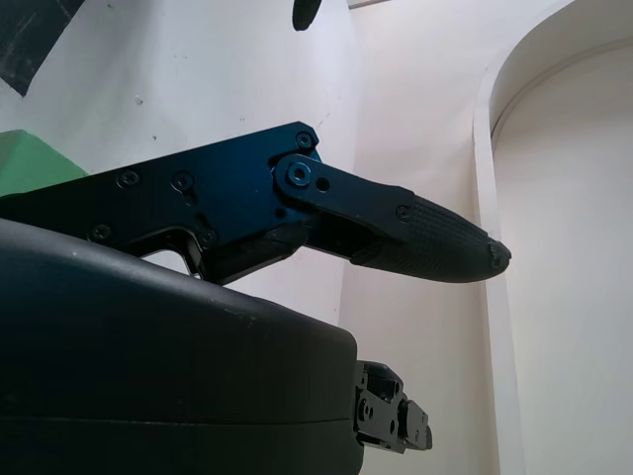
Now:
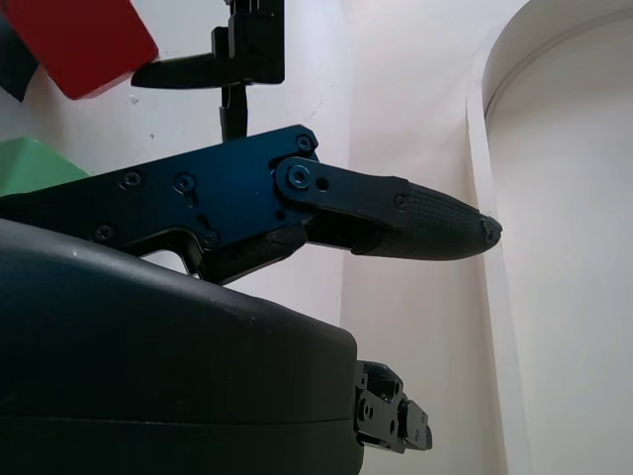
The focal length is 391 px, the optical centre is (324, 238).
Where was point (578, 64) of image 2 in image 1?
[586, 89]
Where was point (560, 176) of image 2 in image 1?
[565, 199]
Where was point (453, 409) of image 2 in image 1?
[448, 430]
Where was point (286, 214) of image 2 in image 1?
moved
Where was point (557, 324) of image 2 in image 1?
[557, 348]
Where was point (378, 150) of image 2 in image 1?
[383, 165]
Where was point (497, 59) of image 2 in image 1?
[506, 80]
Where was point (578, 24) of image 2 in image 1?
[587, 49]
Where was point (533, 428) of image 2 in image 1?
[530, 455]
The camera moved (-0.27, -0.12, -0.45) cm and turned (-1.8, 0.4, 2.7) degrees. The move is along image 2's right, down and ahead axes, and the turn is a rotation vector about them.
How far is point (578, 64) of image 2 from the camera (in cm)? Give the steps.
Match in image 1: (586, 89)
Lens distortion: small
Without the rotation = (586, 89) rotated by (1.8, -0.4, -2.7) degrees = (578, 63)
Shift in y = 63 - 64 = -1 px, too small to triangulate
Estimated depth ≈ 75.7 cm
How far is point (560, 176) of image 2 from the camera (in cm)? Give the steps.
Match in image 1: (565, 199)
Lens distortion: small
Without the rotation = (565, 199) rotated by (1.8, -0.4, -2.7) degrees = (560, 175)
Shift in y = 175 - 176 = -1 px, too small to triangulate
Estimated depth ≈ 68.4 cm
